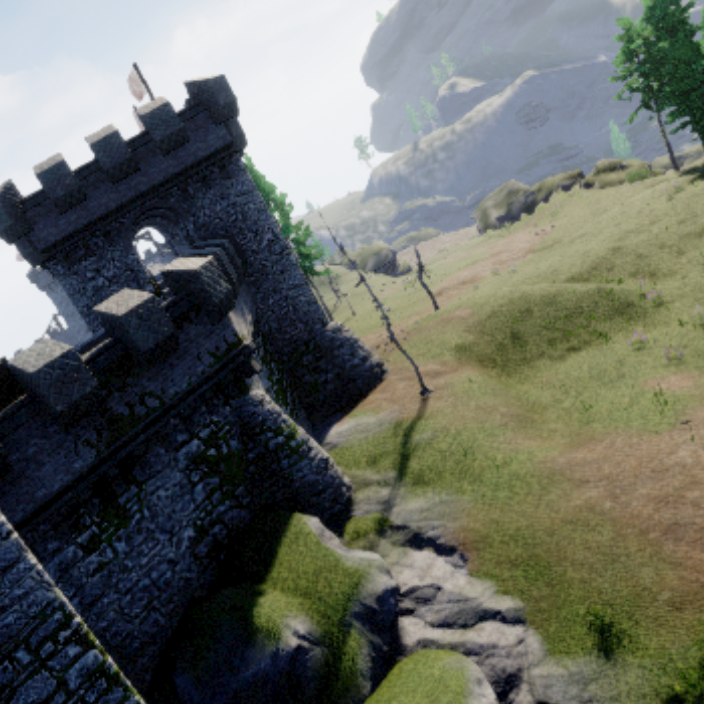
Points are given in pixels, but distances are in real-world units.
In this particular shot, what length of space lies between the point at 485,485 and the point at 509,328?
1219 centimetres

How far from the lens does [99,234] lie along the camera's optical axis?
90.0ft

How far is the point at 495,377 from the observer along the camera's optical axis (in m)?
28.8

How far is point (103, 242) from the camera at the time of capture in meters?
27.5

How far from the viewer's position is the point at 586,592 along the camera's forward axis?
16.0 meters

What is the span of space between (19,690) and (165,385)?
378 inches

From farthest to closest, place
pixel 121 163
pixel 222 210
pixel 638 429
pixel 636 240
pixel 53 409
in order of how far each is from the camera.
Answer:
pixel 636 240, pixel 222 210, pixel 121 163, pixel 638 429, pixel 53 409

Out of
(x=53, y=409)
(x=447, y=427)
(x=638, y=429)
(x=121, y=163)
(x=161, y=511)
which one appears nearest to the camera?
(x=53, y=409)

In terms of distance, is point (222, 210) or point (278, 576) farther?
point (222, 210)

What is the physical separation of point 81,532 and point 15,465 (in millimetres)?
2831

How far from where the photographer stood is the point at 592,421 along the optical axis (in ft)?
73.9

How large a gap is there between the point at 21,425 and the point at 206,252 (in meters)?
9.51

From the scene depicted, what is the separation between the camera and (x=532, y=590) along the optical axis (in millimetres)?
16737

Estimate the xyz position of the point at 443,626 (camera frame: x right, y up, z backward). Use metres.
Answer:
(2.28, -7.11, -16.98)

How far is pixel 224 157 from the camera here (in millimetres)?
28464

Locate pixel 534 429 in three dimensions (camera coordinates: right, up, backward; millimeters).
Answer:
(6186, -2715, -23361)

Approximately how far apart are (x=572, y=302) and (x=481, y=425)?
34.2ft

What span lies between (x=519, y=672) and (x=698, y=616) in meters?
3.92

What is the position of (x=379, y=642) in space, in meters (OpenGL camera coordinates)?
(0.63, -7.51, -16.73)

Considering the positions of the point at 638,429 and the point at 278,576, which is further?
the point at 638,429

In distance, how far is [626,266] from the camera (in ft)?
117

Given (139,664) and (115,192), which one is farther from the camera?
(115,192)

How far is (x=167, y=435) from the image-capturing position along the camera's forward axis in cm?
1940
